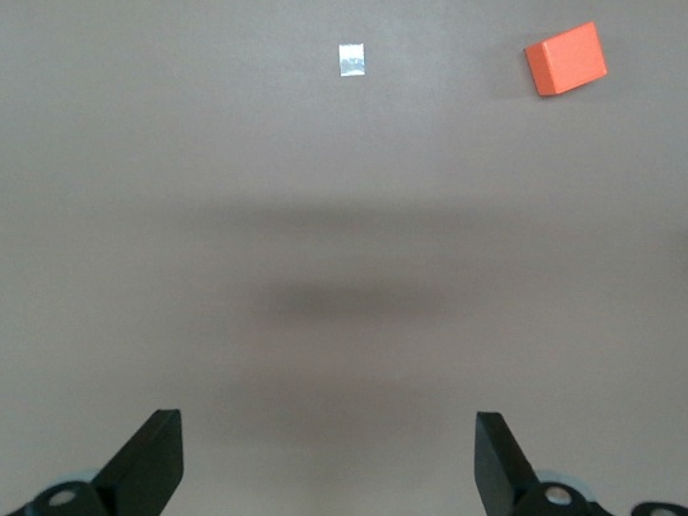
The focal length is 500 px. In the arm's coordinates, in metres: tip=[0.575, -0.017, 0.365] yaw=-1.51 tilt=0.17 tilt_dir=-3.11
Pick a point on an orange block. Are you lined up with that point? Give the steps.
Orange block: pixel (567, 61)
Where the gripper would land: (352, 203)
Offset right in the picture ≈ 0.198 m
Offset up in the picture ≈ 0.136 m
Picture right, in the arm's axes = (cos(yaw), sin(yaw)) = (cos(-1.51), sin(-1.51)) = (0.061, -0.998)
Picture up, in the arm's axes = (-sin(yaw), cos(yaw)) = (0.998, 0.061)
Move = offset right × picture right + offset up × picture up = 0.198 × (0.061, -0.998) + 0.136 × (0.998, 0.061) = (0.148, -0.189) m
Target = tip + move = (0.575, -0.017) + (0.148, -0.189) = (0.723, -0.206) m
Distance to move = √(0.148² + (-0.189)²) = 0.240 m
Lined up (within 0.02 m)? 0.240 ≥ 0.02, so no
